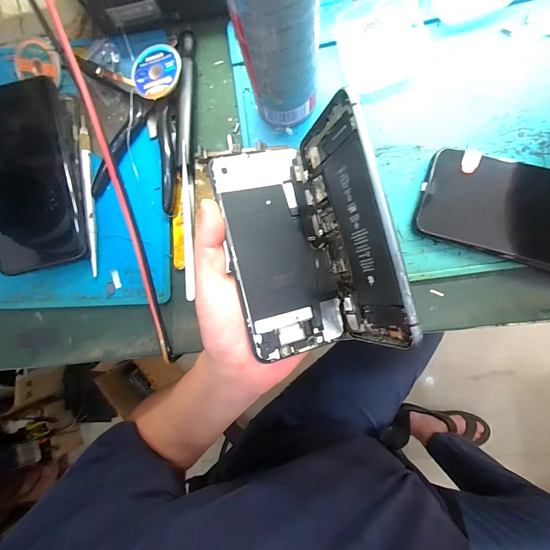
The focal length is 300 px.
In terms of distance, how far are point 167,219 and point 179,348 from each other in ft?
0.377

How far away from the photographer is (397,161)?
0.811 feet

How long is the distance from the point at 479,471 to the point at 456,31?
85.5cm

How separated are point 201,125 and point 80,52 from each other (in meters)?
0.132

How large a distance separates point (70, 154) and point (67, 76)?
8.0 cm

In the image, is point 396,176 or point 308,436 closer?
point 396,176

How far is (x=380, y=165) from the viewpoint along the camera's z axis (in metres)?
0.248

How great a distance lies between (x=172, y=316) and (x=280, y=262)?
0.114 m

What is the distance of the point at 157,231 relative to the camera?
268 millimetres

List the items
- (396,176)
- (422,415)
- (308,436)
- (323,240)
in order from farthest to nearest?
(422,415) → (308,436) → (396,176) → (323,240)

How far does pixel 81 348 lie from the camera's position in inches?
10.67

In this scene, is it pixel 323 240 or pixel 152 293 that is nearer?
pixel 323 240

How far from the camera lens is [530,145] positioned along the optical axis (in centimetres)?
23.5

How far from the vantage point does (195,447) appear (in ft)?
0.981

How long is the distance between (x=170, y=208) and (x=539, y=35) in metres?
0.325

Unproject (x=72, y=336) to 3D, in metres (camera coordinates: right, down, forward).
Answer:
(-0.185, 0.056, 0.275)

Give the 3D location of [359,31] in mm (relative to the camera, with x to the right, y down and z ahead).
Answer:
(70, -200, 247)

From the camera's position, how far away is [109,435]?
0.292 metres

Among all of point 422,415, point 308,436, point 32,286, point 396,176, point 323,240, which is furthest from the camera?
point 422,415

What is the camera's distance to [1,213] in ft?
0.942

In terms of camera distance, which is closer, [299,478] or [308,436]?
[299,478]

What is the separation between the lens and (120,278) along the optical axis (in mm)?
270

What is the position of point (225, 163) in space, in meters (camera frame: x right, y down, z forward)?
(-0.034, -0.077, 0.209)
